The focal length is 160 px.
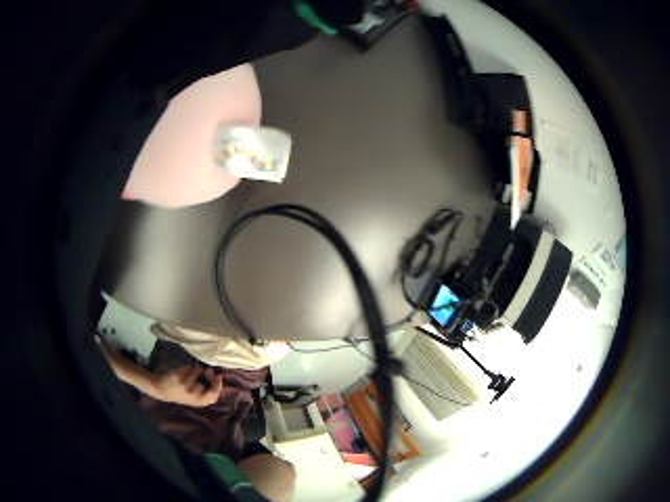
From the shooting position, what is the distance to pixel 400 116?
16.5cm

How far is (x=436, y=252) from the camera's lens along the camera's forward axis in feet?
1.048

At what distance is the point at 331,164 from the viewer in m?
0.160

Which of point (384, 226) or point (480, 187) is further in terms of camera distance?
point (480, 187)

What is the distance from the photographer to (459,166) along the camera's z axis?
248 millimetres

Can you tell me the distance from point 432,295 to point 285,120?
0.496 metres

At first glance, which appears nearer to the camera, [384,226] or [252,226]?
[252,226]

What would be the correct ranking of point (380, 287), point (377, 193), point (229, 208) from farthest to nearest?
point (380, 287)
point (377, 193)
point (229, 208)

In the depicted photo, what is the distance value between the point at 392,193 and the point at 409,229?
73 millimetres

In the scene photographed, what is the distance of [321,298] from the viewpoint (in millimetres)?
225

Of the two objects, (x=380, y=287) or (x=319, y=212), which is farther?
(x=380, y=287)

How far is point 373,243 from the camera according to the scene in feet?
0.744

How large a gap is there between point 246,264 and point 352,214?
0.140 meters

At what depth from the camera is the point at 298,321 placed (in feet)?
0.743

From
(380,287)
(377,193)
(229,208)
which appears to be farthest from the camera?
(380,287)

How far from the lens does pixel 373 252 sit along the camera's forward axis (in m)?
0.233

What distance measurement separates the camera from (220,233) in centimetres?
13.7

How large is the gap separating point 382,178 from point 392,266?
148 mm

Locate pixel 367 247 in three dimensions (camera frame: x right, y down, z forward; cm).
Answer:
(3.9, 0.9, 22.5)

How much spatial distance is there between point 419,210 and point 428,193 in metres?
0.033

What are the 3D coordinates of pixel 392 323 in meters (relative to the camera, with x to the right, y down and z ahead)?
(0.131, 0.203, 0.356)

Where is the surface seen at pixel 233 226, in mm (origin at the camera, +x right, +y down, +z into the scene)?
(-109, -15, 143)

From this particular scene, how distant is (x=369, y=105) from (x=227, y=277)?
0.261 m
